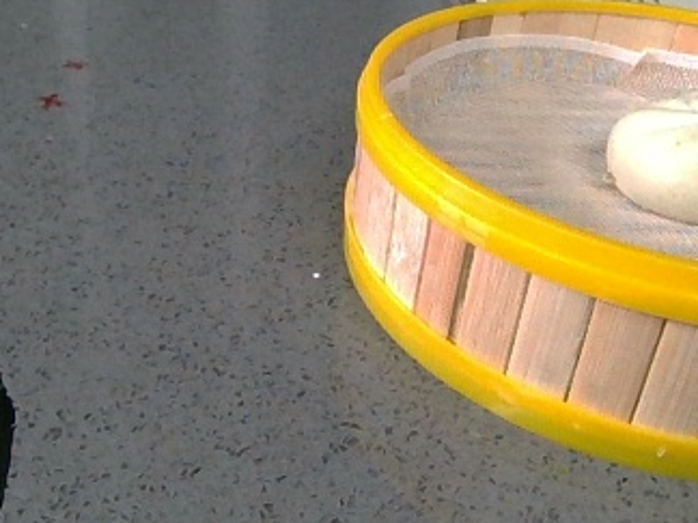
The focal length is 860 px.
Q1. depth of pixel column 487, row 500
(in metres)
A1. It's 0.235 m away.

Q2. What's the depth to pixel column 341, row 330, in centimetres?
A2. Depth: 28.7 cm.

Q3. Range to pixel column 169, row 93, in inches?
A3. 16.8 in.

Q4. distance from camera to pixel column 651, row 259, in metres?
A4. Somewhere near 0.218 m.

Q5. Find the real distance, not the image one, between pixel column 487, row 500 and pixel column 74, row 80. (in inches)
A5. 12.1 in or so.

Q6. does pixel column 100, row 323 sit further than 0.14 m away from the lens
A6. yes

